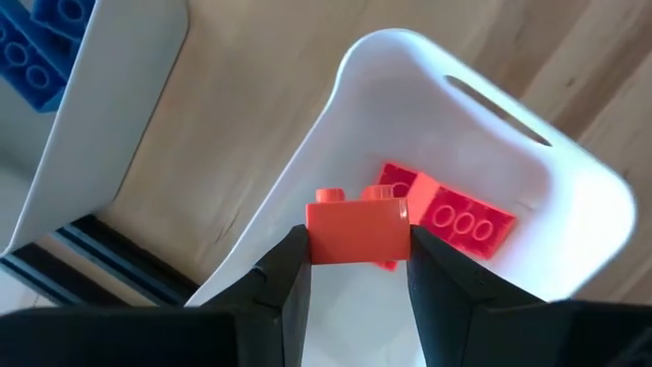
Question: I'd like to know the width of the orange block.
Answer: A grasp on the orange block requires a jaw opening of about 1.8 cm.

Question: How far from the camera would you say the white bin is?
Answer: The image puts the white bin at a depth of 19.7 cm.

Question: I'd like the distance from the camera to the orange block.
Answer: The distance from the camera to the orange block is 9.8 cm.

